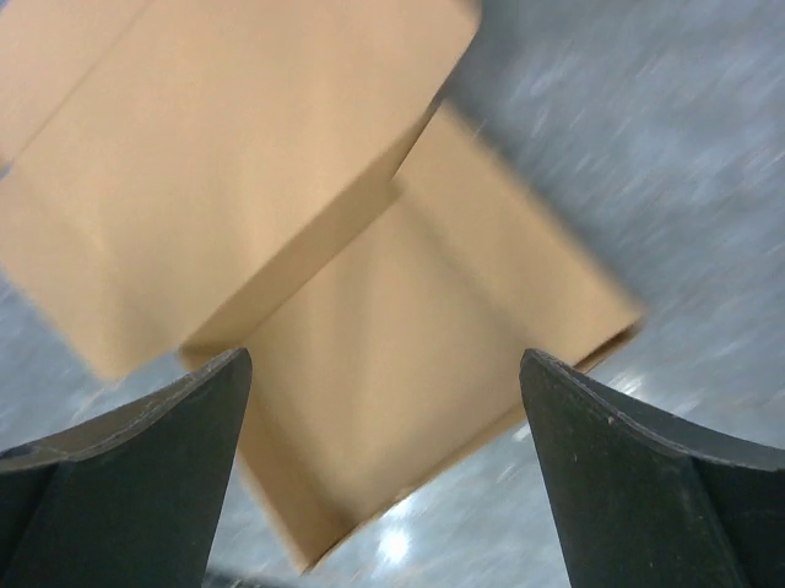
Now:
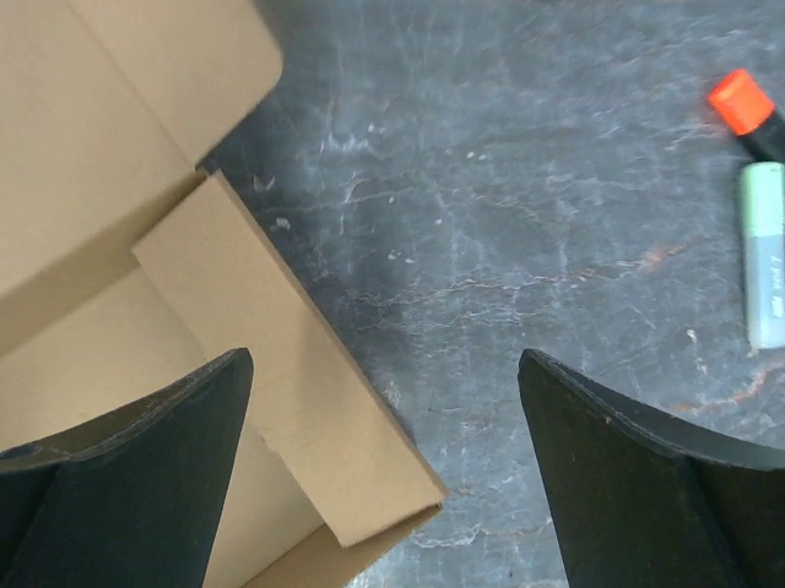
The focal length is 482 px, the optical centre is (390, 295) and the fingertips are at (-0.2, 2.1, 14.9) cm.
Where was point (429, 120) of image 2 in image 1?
[602, 49]
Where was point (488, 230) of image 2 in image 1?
[670, 129]
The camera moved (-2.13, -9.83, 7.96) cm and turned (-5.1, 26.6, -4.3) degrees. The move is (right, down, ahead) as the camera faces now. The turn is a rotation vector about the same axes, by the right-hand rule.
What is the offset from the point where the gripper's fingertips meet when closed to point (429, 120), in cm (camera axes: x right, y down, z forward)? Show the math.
Same point in image 1: (602, 49)
Lens distortion: small
With the camera's turn undone = (602, 49) rotated by (5.1, -26.6, 4.3) degrees = (388, 26)
Shift in y = 26 - 120 = -94 px
Pixels from centre = 26 - 295 = -269 px
Depth = (focal length · move down - pixels from centre · move ahead) / shift = (482 · (-9.83) - (-269) · 7.96) / (-94) = (-4738.06 - (-2141.24)) / (-94) = -2596.82 / (-94) = 27.6 cm
Right of the camera = (x - centre x) · depth / focal length = (429 - 390) · 27.6 / 482 = 2.2 cm
Down from the camera = (y - centre y) · depth / focal length = (120 - 295) · 27.6 / 482 = -10.0 cm
Offset = (right, down, depth) - fingertips = (2.2, -10.0, 27.6) - (-0.2, 2.1, 14.9) = (2.4, -12.1, 12.7) cm
Between the fingers? no
